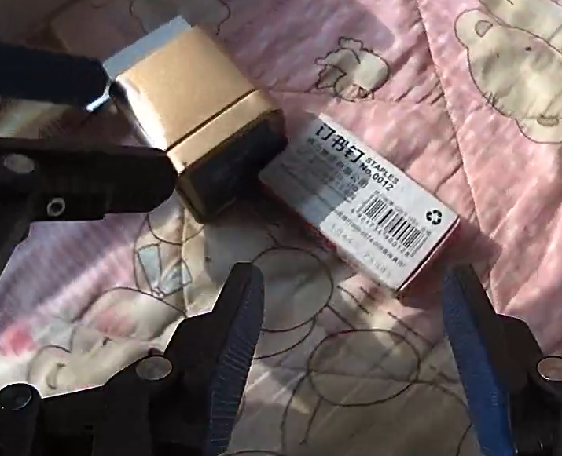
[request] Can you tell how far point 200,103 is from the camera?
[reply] 163 mm
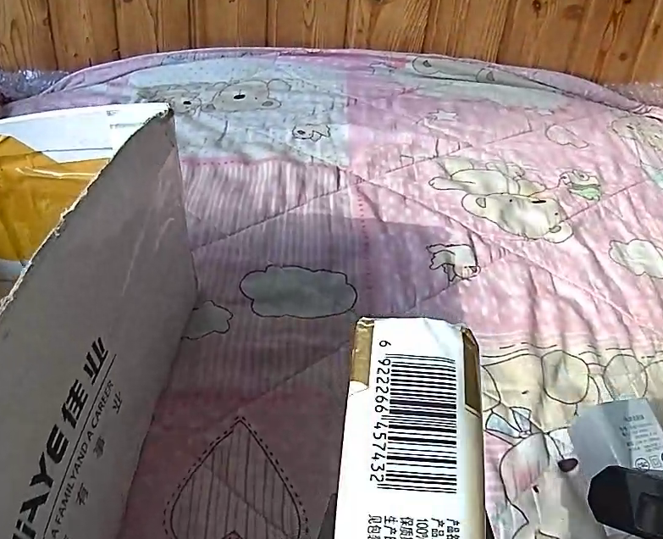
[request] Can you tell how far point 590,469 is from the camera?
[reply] 150 mm
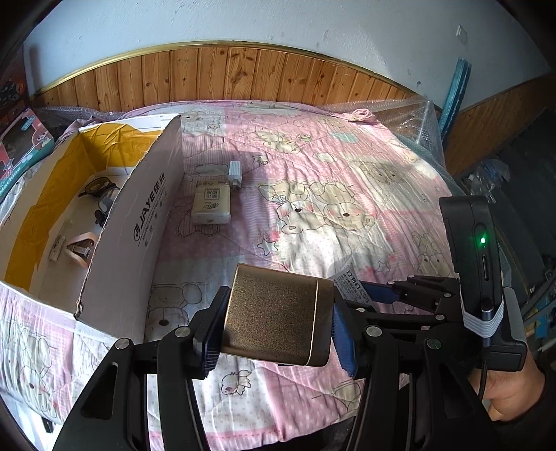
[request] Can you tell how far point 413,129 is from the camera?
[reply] 778 mm
